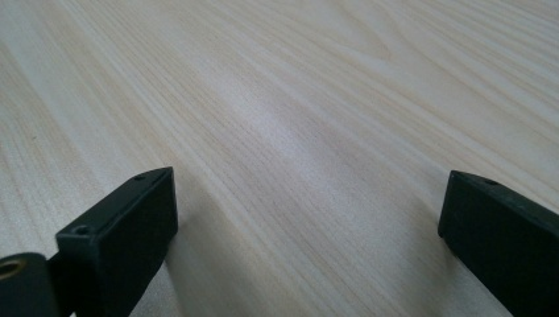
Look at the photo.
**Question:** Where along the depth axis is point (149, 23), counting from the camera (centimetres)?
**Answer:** ~14.8 cm

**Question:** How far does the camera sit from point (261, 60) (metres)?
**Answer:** ~0.135 m

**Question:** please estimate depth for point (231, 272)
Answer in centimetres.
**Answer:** ~9.1 cm

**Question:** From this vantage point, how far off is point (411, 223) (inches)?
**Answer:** ~3.9 in

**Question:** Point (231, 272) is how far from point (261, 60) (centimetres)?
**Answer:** ~9.4 cm

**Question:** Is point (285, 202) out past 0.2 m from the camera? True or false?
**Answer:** False

